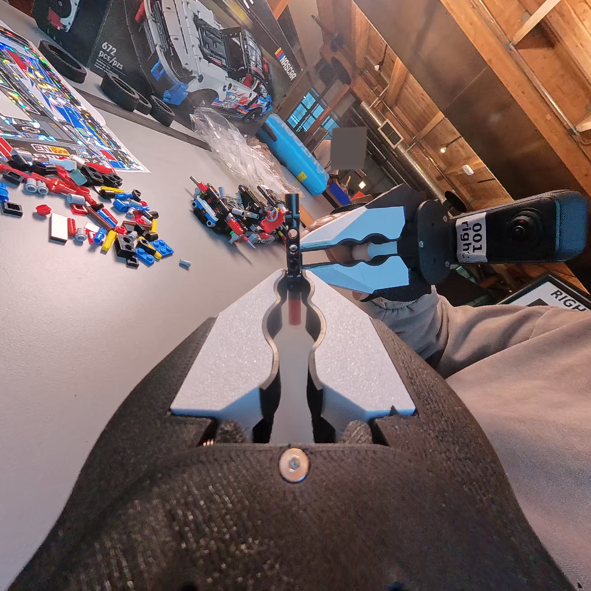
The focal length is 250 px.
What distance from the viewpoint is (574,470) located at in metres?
0.206

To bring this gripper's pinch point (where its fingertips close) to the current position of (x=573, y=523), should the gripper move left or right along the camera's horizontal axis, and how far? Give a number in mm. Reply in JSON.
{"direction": "right", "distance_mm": 211}

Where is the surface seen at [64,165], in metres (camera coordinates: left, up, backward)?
(0.185, 0.104, -0.199)

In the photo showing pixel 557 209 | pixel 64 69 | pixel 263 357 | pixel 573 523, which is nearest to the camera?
pixel 263 357

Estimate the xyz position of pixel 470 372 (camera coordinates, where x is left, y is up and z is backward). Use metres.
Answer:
(-0.242, -0.107, -0.344)

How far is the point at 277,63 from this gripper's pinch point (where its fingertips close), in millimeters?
638

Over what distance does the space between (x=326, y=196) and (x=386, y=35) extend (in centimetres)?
289.7

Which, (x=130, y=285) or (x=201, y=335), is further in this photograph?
(x=130, y=285)

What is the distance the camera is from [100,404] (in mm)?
123

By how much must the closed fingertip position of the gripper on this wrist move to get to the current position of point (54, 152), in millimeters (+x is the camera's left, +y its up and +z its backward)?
(200, 105, -54)

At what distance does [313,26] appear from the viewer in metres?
4.470

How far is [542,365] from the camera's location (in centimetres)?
29.4

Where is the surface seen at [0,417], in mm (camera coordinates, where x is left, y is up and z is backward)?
(116, -48, -97)

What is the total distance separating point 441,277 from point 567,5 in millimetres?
4344

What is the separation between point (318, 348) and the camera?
83mm

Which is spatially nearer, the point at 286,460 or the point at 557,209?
the point at 286,460

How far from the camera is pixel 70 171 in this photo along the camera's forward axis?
0.203 meters

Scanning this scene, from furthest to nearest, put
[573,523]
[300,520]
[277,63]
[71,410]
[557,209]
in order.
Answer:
1. [277,63]
2. [573,523]
3. [557,209]
4. [71,410]
5. [300,520]

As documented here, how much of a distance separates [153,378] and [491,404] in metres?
0.357

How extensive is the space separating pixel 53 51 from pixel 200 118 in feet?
0.731

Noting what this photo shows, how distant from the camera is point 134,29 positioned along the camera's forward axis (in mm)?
359

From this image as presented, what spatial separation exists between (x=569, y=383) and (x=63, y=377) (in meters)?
0.429

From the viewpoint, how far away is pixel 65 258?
15.7cm

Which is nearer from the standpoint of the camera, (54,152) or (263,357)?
(263,357)

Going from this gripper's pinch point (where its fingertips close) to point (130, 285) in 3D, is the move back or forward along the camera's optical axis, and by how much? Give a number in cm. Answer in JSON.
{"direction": "forward", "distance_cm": 2.7}

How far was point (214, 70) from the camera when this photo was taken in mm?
471

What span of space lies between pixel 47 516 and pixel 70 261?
0.439 feet
